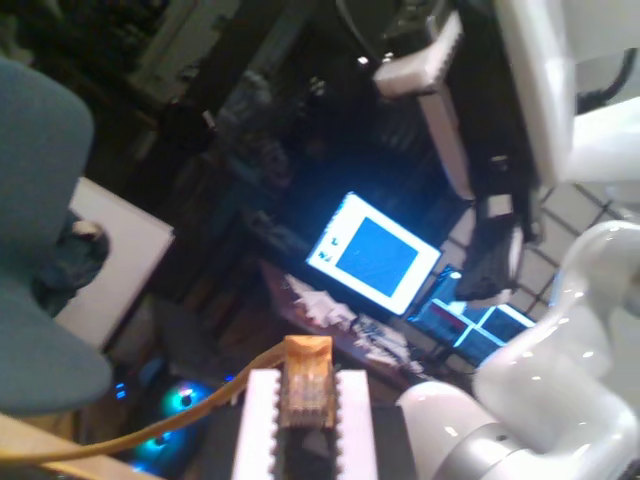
est. length of the lit monitor near column 372, row 252 (feet): 1.4
width of the lit monitor near column 372, row 252 (feet): 1.0
depth at the lit monitor near column 372, row 252 (feet): 7.4
farthest of the plug near column 305, row 385 and the grey-blue chair near column 35, row 250: grey-blue chair
